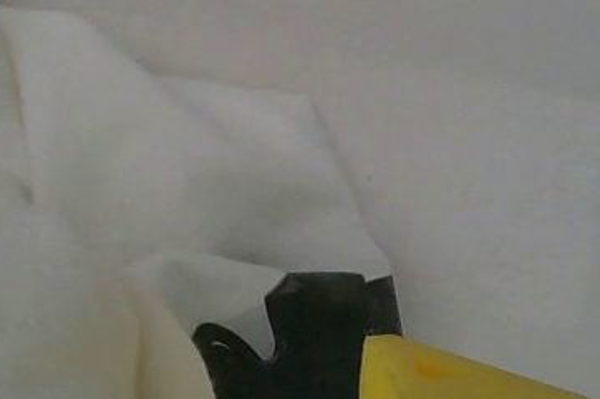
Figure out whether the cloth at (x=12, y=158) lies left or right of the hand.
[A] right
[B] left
[B] left
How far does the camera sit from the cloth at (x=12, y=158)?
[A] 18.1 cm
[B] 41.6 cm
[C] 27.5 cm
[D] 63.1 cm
[A] 18.1 cm
